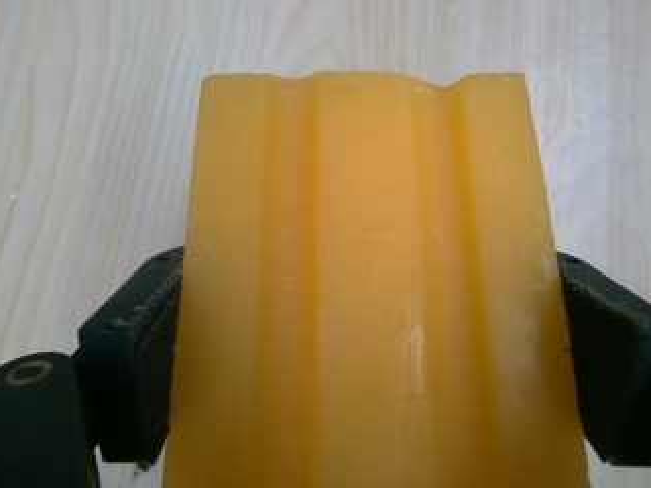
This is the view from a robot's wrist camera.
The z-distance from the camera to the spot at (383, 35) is 20.7 cm.
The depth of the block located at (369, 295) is 7.6 cm.
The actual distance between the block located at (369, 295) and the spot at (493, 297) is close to 2.1 cm.
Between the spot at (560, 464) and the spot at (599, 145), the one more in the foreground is the spot at (560, 464).
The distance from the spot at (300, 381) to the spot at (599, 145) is 18.5 cm.
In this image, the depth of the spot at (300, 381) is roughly 7.3 cm.
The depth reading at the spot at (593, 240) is 18.7 cm.
